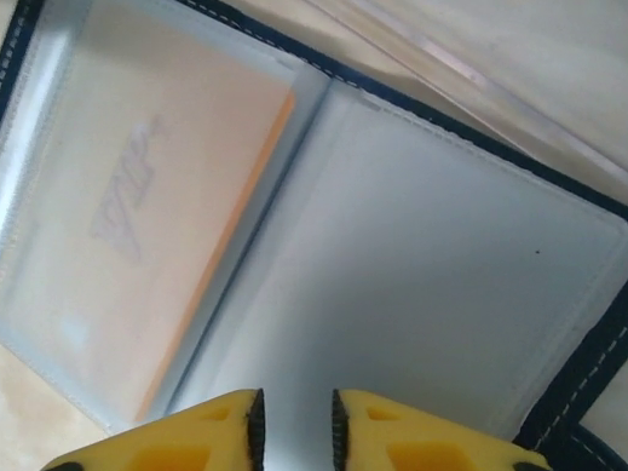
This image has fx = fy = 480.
Give me the range from the camera to the spot at column 624, row 179. Report lengths in cm. Just the number. Answer: 9.2
Is the pale credit card at column 151, row 204 located more distant from the camera compared to the spot at column 361, row 428? Yes or no? Answer: yes
So how far is the spot at column 569, row 162 from the pale credit card at column 151, row 204? Report lengths in cm. Just the number. Answer: 9.2
Let me know the depth of the spot at column 569, row 162. Report lengths in cm. Just the number. Answer: 9.4
